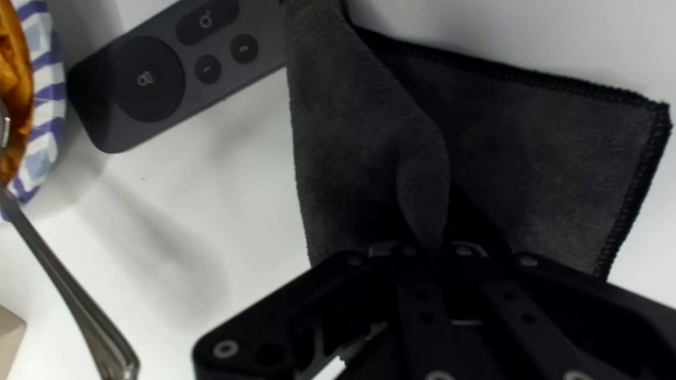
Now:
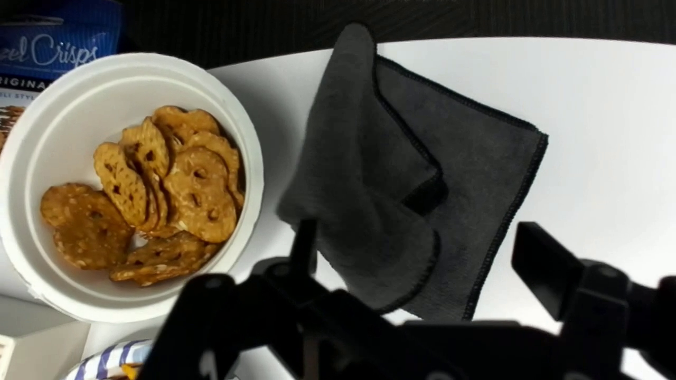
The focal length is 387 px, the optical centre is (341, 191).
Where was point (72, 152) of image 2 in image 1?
out of view
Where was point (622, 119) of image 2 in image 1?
out of view
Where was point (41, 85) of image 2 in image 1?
out of view
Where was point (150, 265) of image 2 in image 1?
out of view
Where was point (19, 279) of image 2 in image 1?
out of view
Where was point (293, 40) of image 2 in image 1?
out of view
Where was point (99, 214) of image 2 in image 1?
out of view
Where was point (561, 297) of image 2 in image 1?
on the gripper
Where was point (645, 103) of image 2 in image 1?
out of view
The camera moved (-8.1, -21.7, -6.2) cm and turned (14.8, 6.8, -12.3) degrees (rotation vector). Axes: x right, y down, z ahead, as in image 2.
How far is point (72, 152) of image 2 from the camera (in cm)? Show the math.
Match in image 1: out of view, so can't triangulate
Depth by eye ≈ 25.0 cm
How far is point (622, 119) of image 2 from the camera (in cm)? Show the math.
Match in image 1: out of view, so can't triangulate
Depth by eye ≈ 27.1 cm
